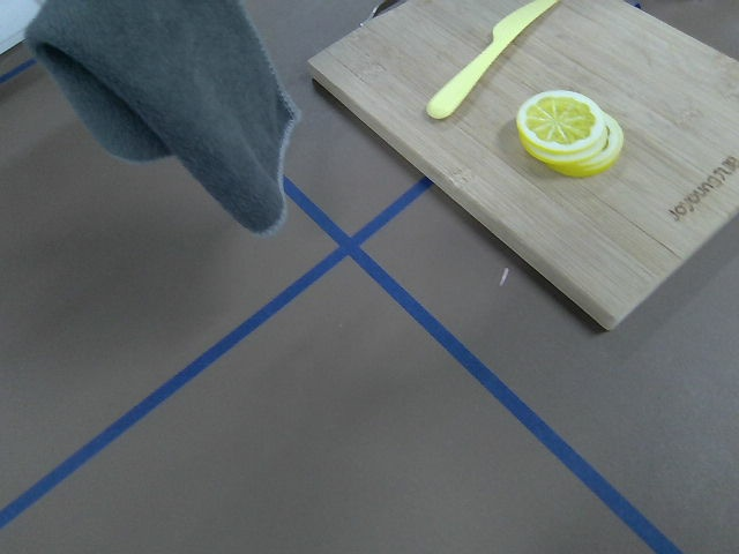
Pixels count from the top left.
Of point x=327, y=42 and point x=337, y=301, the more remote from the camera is point x=327, y=42.
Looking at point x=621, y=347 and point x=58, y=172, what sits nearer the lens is point x=621, y=347.
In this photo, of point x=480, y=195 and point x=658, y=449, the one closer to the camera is point x=658, y=449.
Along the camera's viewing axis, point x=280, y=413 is 33.7cm out.
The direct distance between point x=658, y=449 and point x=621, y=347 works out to 6.1cm.
